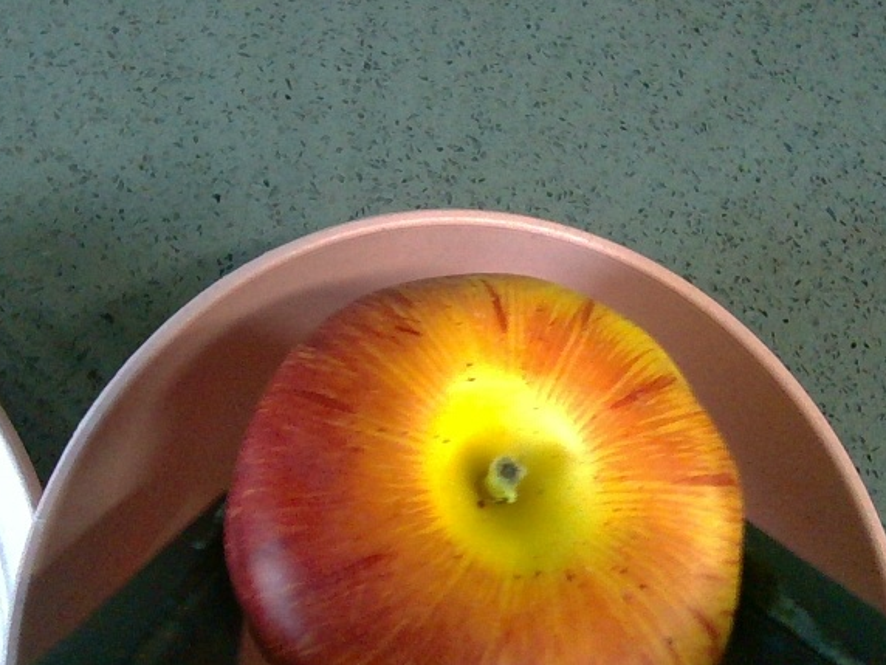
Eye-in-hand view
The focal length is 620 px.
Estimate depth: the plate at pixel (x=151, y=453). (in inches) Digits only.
4

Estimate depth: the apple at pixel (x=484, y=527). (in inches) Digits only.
3

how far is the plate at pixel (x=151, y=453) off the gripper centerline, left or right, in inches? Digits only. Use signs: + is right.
-2

